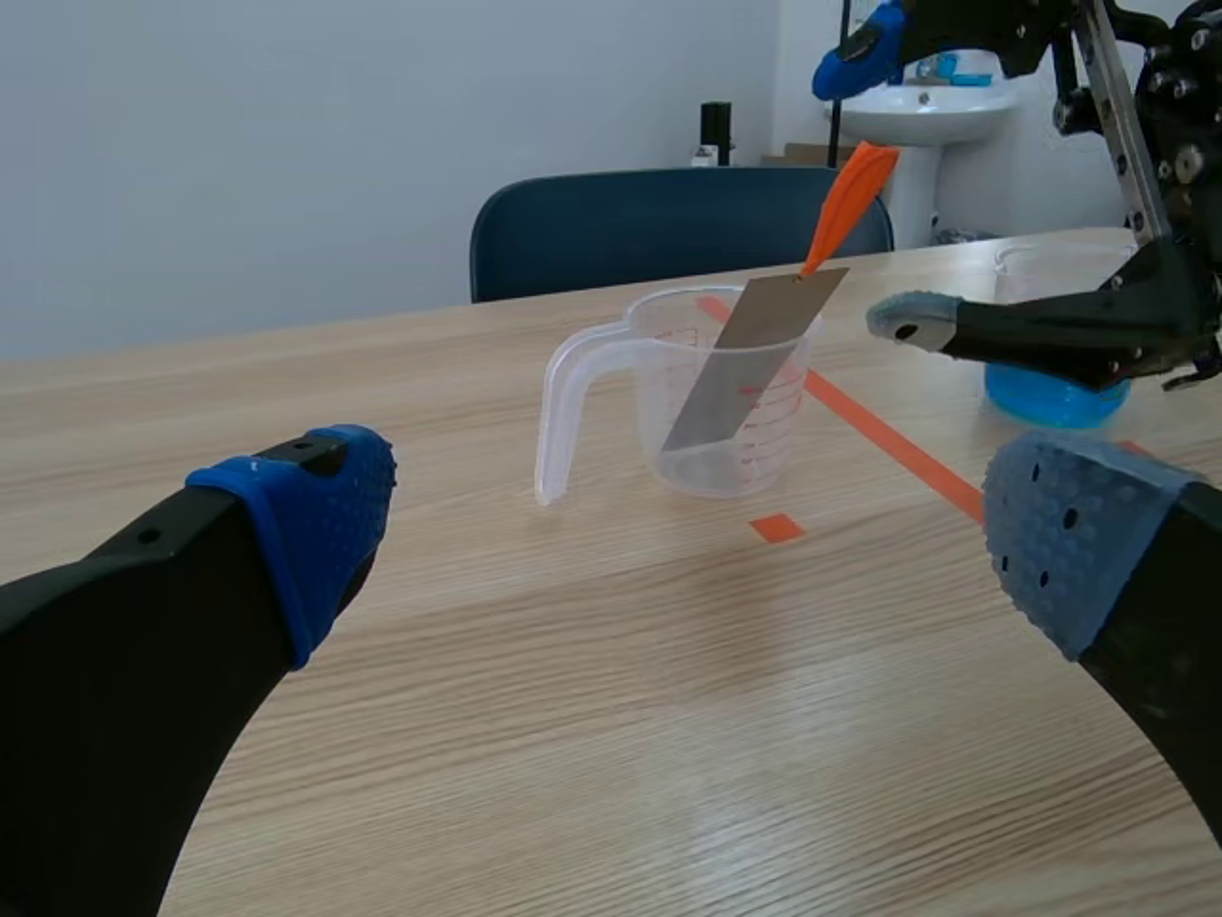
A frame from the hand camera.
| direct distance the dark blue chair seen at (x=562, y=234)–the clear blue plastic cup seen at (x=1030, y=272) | 44 centimetres. |
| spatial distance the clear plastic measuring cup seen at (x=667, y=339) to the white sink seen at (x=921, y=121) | 217 centimetres. |
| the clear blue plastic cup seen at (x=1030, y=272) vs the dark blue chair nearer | The clear blue plastic cup. |
